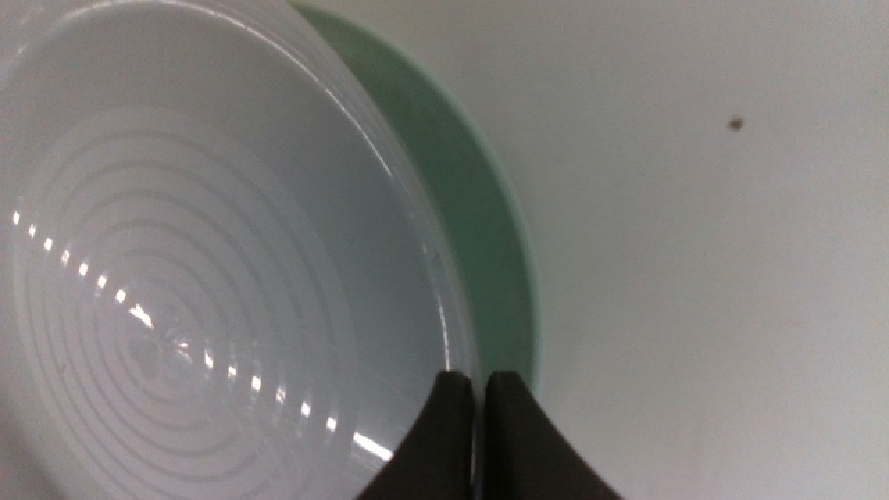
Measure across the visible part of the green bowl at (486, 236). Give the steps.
Physical span ≈ 10.7 cm
Edge pixels: (366, 31), (534, 358)
Span in the image = √((534 - 366)² + (358 - 31)²) = 368 px
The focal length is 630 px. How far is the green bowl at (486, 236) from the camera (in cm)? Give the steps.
Depth = focal length · physical span / span in the image = 630 · 10.7 / 368 = 18.3 cm
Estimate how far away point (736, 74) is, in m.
0.152
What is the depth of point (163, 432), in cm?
15.6
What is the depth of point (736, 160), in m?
0.154
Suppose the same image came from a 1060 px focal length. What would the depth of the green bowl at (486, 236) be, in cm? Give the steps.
Depth = focal length · physical span / span in the image = 1060 · 10.7 / 368 = 30.8 cm
